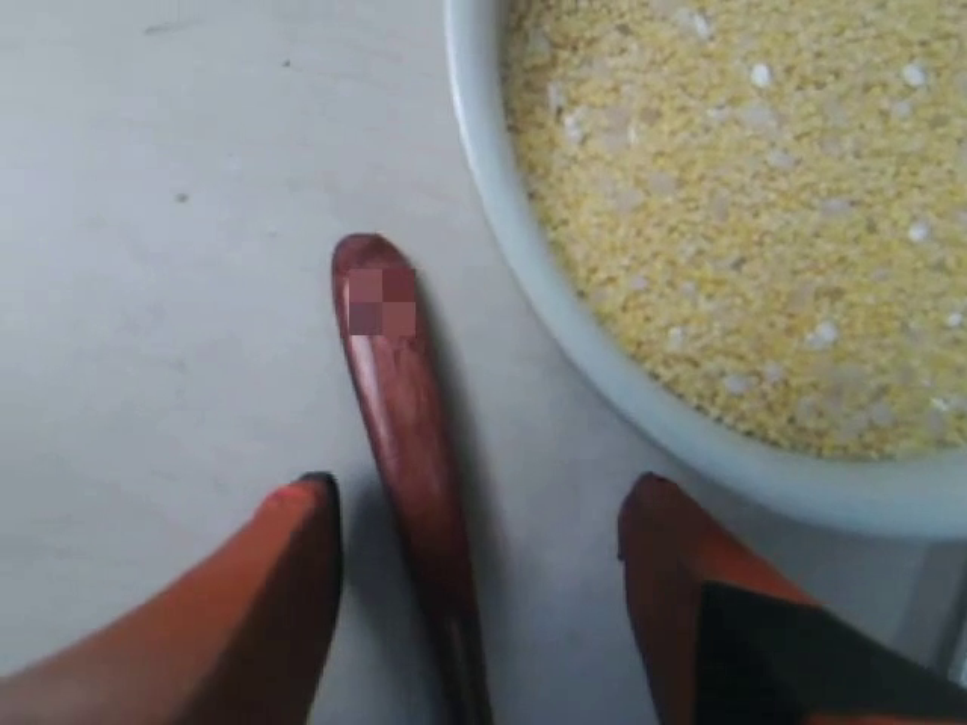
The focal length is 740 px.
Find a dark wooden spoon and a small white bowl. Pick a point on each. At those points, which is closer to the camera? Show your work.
Dark wooden spoon: pixel (384, 333), depth ≈ 12.2 cm
Small white bowl: pixel (911, 497), depth ≈ 9.2 cm
Comparison: 9.2 < 12.2
Answer: small white bowl
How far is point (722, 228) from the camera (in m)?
0.100
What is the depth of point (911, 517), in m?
0.091
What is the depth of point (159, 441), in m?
0.124
